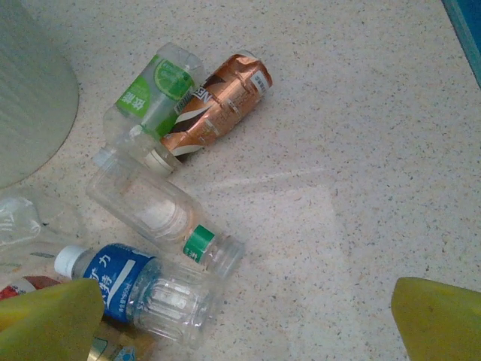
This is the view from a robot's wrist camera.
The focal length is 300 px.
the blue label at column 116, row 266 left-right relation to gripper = left
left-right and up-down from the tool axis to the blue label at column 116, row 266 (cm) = left 11.3 and down 10.8
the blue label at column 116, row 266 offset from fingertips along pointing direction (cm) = 13.1
